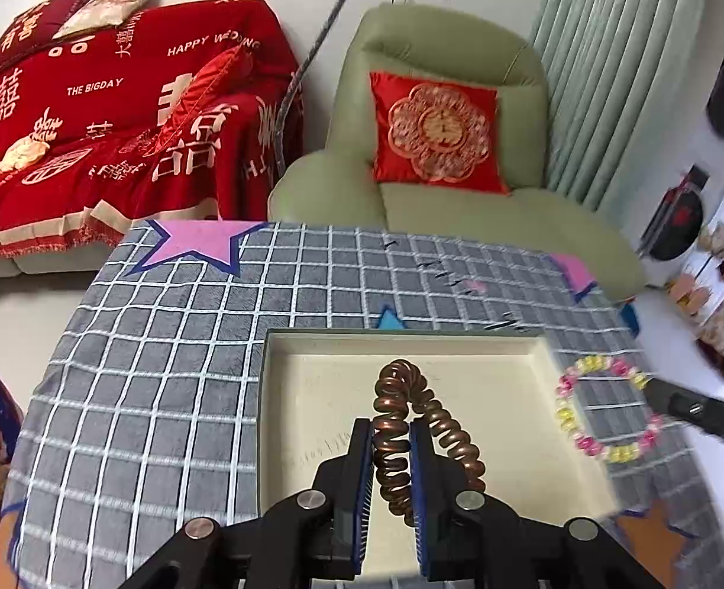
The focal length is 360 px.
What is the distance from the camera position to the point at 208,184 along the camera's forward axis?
81.7cm

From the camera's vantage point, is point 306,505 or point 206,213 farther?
point 206,213

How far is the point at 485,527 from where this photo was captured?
5.9 centimetres

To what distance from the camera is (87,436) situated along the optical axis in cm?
23.5

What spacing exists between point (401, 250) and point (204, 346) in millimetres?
294

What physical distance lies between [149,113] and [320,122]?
0.725 meters

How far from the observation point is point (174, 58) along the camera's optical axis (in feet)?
3.512

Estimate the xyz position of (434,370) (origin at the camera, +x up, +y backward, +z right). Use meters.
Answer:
(-0.074, -0.346, 0.071)

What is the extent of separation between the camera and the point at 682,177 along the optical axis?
1003 mm

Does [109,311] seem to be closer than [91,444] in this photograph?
No

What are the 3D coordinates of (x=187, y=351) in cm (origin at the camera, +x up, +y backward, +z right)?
(-5.1, -32.4, -17.1)

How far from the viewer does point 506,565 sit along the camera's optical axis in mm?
47

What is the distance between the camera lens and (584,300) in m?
0.496

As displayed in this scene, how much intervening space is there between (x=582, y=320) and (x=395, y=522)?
1.301 feet

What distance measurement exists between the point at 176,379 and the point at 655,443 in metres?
0.528

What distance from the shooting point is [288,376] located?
1.043ft

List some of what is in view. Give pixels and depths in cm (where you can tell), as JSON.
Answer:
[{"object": "shallow cream tray", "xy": [300, 404], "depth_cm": 29.7}, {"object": "green armchair", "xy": [448, 212], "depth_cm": 87.3}, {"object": "grey checked tablecloth", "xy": [152, 393], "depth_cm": 28.1}, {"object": "brown spiral hair tie", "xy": [396, 404]}, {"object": "bracelet", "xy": [608, 404]}]

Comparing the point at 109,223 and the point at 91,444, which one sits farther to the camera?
the point at 109,223
